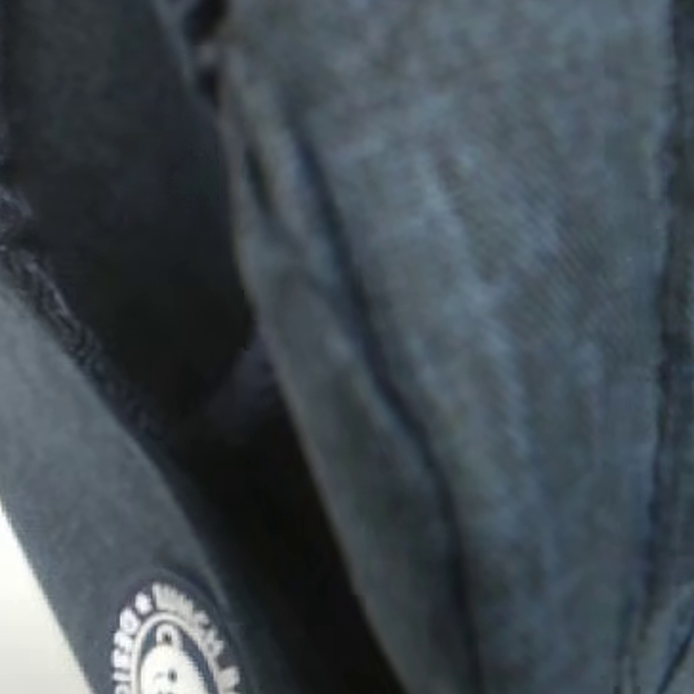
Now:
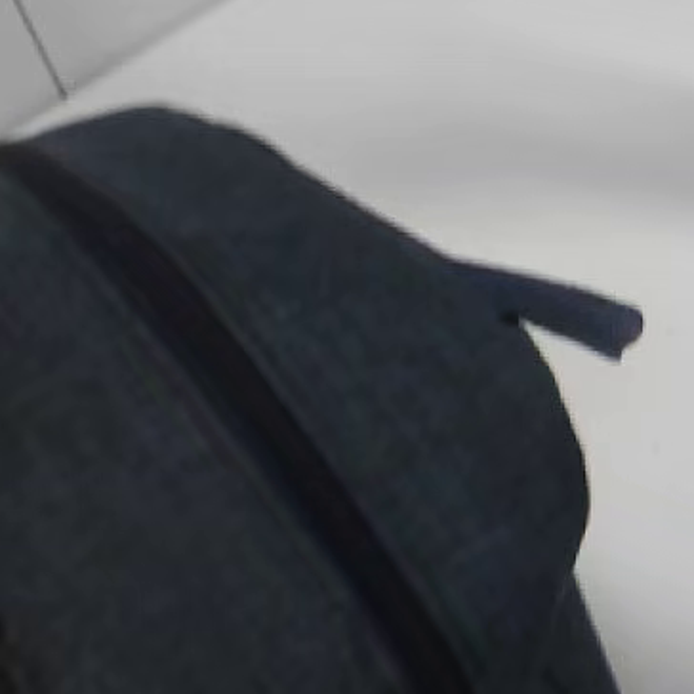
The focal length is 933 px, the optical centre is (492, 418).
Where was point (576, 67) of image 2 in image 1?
out of view
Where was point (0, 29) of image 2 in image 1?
out of view
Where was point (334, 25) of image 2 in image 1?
out of view
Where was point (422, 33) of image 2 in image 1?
out of view
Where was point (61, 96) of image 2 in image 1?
out of view
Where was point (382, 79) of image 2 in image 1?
out of view
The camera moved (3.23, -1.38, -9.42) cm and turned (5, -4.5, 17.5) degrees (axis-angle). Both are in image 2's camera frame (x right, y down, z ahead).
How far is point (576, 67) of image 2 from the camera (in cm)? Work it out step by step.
In image 1: out of view, so can't triangulate
Estimated depth ≈ 46.1 cm
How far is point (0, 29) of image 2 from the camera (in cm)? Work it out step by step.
In image 1: out of view, so can't triangulate
Estimated depth ≈ 49.0 cm
